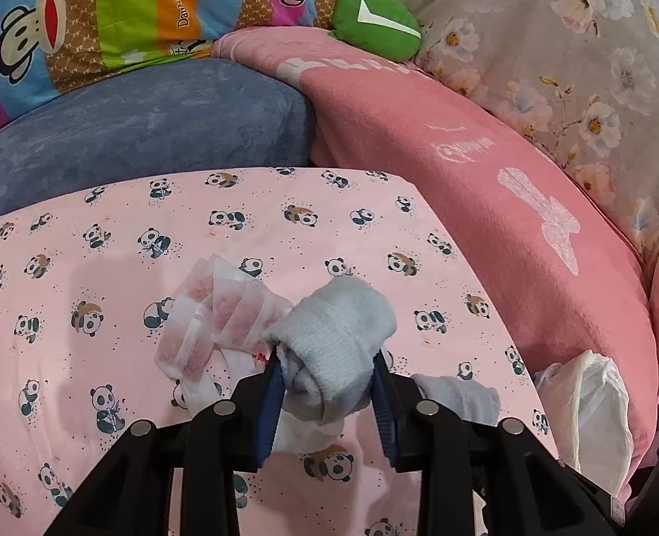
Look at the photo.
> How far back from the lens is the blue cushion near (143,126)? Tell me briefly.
Around 13.7 in.
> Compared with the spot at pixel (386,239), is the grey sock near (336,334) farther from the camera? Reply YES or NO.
NO
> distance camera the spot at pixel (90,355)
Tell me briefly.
About 6.0 in.
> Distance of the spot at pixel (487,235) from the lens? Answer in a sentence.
The depth is 15.3 in.
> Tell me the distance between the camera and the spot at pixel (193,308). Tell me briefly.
Around 7.2 in.
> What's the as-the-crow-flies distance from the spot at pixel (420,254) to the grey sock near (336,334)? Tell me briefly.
9.2 in
